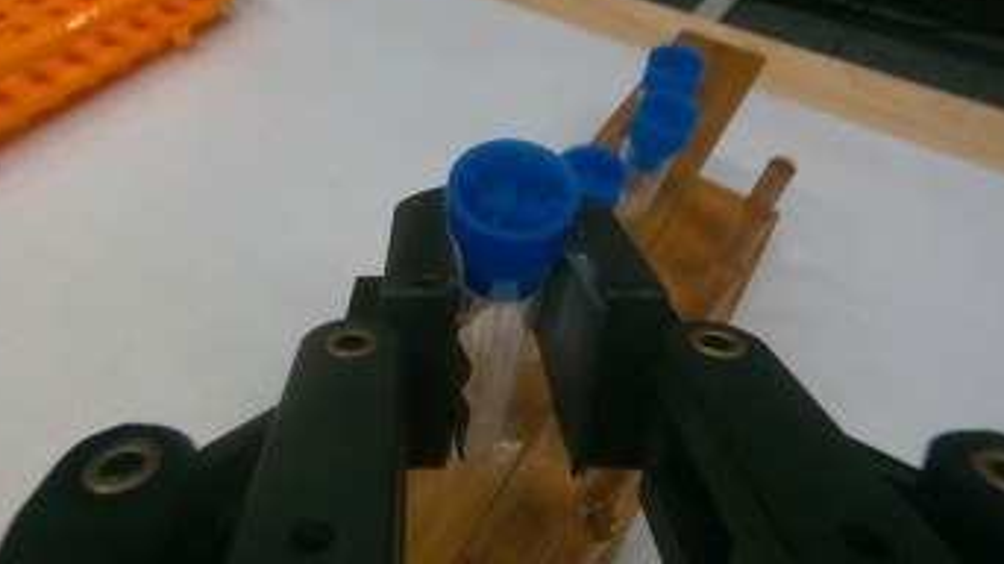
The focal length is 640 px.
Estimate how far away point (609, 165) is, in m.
0.148
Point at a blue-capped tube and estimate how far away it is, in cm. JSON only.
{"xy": [515, 192], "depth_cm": 8.9}
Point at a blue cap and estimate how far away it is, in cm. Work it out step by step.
Pixel: (597, 163)
Edge pixels: (564, 155), (624, 185)
Apparent size = √((624 − 564)² + (185 − 155)²) = 67 px
Physical size ≈ 1.6 cm
Depth = focal length × physical size / apparent size = 640 × 1.6 / 67 = 15.3 cm
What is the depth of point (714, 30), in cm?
45.8
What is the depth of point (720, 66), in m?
0.246
